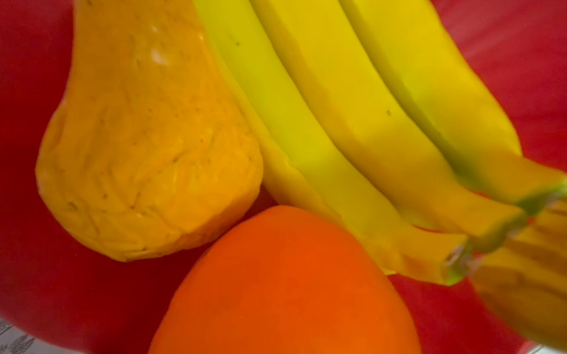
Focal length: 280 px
Is the spot at pixel [0, 20] out past 1.9 in from the camera? Answer yes or no. Answer: Yes
Which is the closer of the two, the spot at pixel [84, 168] or the spot at pixel [365, 82]? Answer: The spot at pixel [84, 168]
Find the distance between the spot at pixel [384, 164] and the camera. In inches, please. Answer: 4.2 in
Measure the spot at pixel [0, 20] to the spot at pixel [84, 168], straight line. In inches, please. Answer: 2.4 in
Can you tell how far the spot at pixel [113, 330] is from the camera (inches)? Answer: 4.2 in
Say the depth of the spot at pixel [301, 17]. In inches, please. Answer: 4.1 in
From this vantage point, how far off is the spot at pixel [405, 175] (inches)? Answer: 4.2 in
I'd like to know the distance between the spot at pixel [384, 164] and the spot at pixel [365, 82]. In inches, please. Answer: 1.2 in
